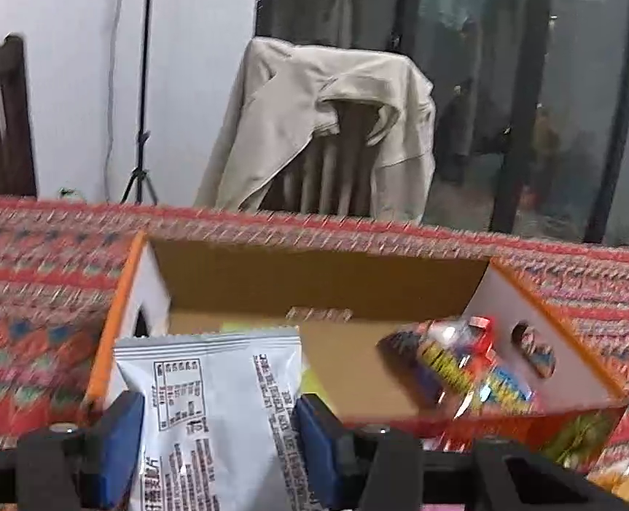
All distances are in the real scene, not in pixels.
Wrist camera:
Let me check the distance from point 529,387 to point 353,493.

approximately 35 cm

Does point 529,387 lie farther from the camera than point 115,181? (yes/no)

no

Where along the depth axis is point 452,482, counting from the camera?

approximately 10 cm

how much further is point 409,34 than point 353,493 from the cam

approximately 189 cm

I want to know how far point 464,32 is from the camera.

approximately 230 cm

